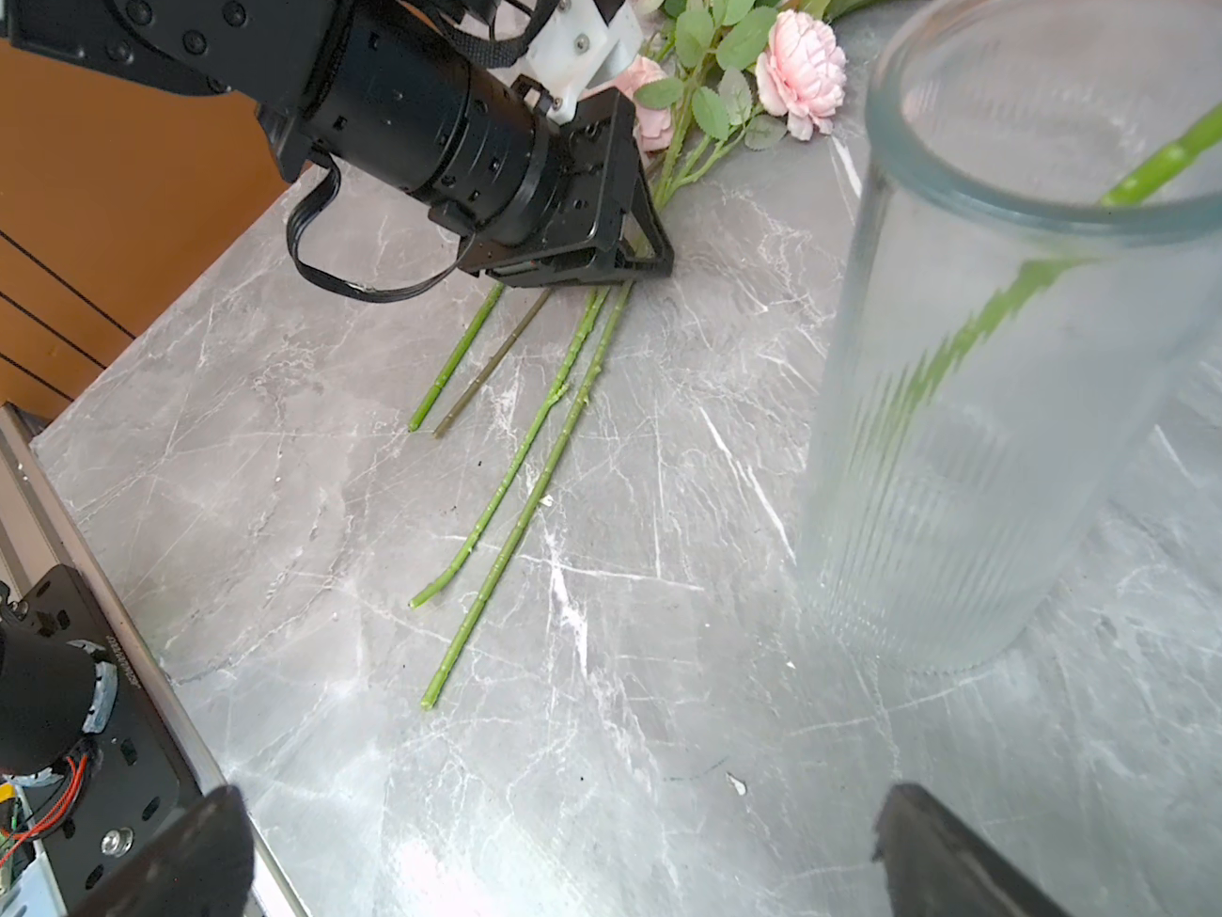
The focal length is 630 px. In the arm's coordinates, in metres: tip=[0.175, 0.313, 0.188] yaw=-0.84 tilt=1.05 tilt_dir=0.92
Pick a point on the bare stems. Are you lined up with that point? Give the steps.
Bare stems: pixel (542, 486)
Spot straight below the gripper: (707, 849)
Offset right in the picture ≈ -0.067 m
Offset up in the picture ≈ 0.155 m
Picture right, in the arm's axes = (cos(yaw), sin(yaw)) = (cos(-0.84), sin(-0.84)) = (0.667, -0.745)
Picture up, in the arm's axes = (-sin(yaw), cos(yaw)) = (0.745, 0.667)
Move = offset right × picture right + offset up × picture up = -0.067 × (0.667, -0.745) + 0.155 × (0.745, 0.667) = (0.071, 0.153) m
Target = tip + move = (0.175, 0.313) + (0.071, 0.153) = (0.246, 0.466) m
Distance to move = √(0.071² + 0.153²) = 0.169 m
Lined up (within 0.02 m)? 0.169 ≥ 0.02, so no
